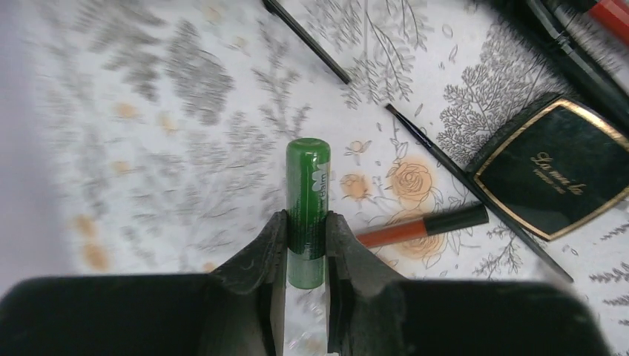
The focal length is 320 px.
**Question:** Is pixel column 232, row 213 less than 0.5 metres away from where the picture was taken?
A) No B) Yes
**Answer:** B

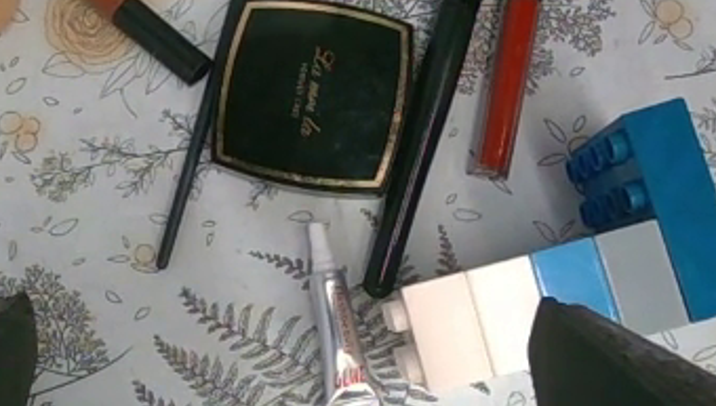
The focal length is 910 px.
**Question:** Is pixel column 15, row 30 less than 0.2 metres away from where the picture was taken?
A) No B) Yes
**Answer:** A

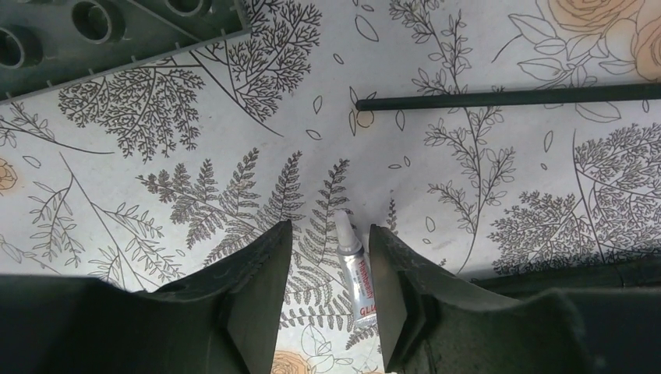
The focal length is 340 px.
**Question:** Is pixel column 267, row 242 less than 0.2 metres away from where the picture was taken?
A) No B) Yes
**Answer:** B

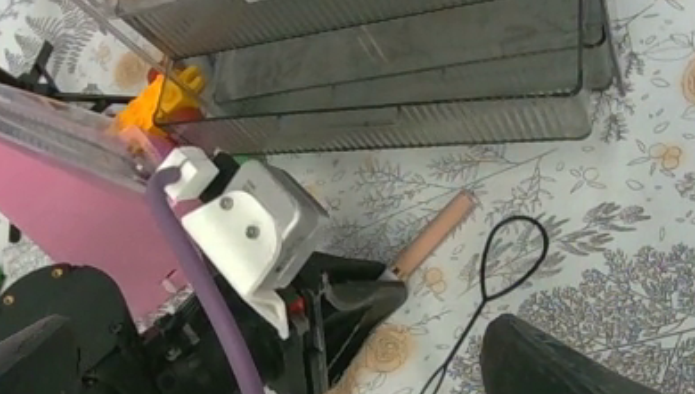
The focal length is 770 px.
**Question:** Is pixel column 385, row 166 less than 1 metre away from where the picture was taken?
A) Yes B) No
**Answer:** A

